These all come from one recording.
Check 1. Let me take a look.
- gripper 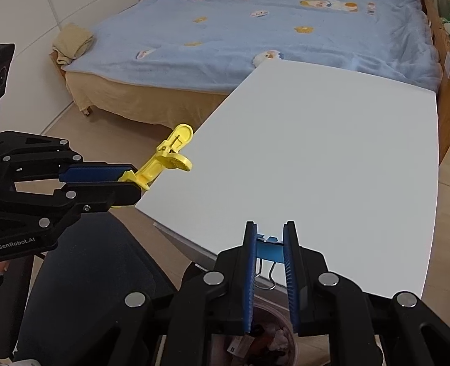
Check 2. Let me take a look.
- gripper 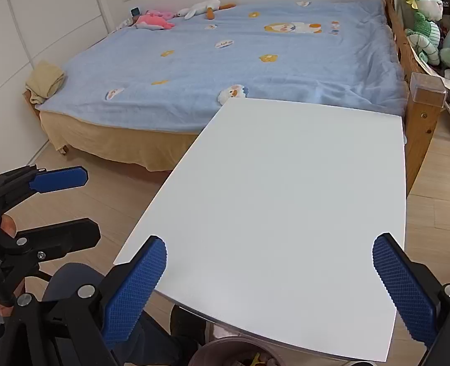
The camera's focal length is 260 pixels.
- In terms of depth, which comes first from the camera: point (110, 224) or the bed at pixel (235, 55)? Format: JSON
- {"answer": "bed at pixel (235, 55)"}
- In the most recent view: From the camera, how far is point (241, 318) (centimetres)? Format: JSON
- {"answer_cm": 24.0}
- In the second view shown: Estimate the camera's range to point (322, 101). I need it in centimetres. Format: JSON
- {"answer_cm": 49.9}
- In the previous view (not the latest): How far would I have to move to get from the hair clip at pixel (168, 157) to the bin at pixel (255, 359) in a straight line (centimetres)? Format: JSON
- {"answer_cm": 59.6}
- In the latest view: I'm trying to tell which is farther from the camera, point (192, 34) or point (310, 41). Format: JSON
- {"answer": "point (192, 34)"}
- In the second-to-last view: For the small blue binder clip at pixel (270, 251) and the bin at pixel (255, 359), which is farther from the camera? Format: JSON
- {"answer": "bin"}
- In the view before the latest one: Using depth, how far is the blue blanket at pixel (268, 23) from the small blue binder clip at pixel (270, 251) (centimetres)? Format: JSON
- {"answer_cm": 94.4}
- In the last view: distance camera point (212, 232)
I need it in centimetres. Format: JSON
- {"answer_cm": 31.9}
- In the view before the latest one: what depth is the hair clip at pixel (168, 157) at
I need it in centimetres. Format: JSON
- {"answer_cm": 16.2}
